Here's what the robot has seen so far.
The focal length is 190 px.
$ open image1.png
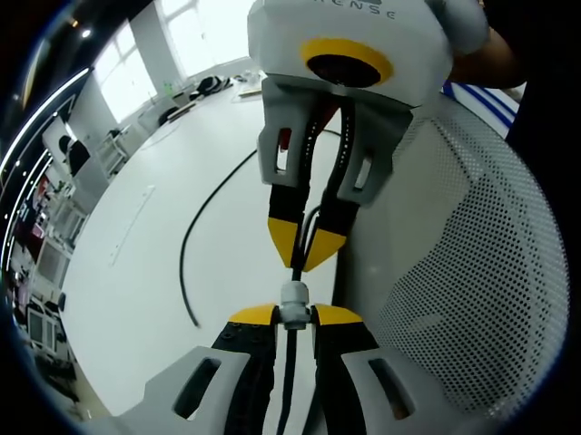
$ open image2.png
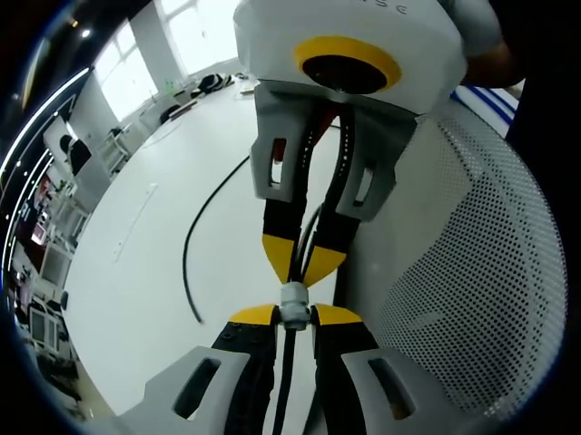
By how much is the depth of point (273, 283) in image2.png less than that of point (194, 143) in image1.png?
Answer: 340 millimetres
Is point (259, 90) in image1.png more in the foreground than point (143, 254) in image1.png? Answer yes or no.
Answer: no
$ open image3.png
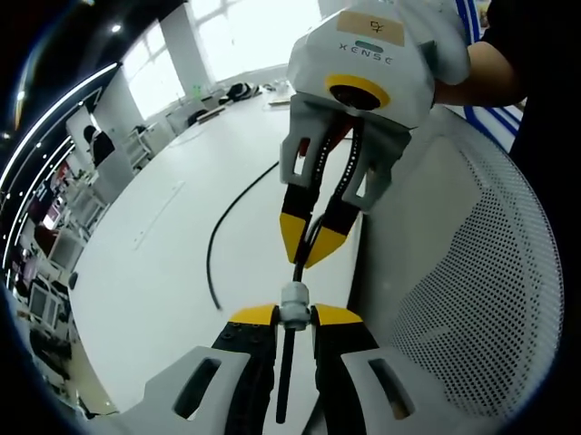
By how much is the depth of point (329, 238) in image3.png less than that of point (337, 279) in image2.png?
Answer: 126 millimetres
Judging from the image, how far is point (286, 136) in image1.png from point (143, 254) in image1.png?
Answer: about 448 millimetres
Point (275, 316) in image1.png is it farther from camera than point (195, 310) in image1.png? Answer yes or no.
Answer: no
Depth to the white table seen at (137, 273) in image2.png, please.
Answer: about 326 millimetres
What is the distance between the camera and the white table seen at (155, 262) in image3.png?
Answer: about 374 millimetres
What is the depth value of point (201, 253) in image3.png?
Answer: about 366 millimetres
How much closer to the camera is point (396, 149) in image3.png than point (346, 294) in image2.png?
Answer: 147 millimetres
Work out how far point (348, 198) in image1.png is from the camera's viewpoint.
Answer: about 106 millimetres
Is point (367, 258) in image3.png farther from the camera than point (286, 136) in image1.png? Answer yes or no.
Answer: yes
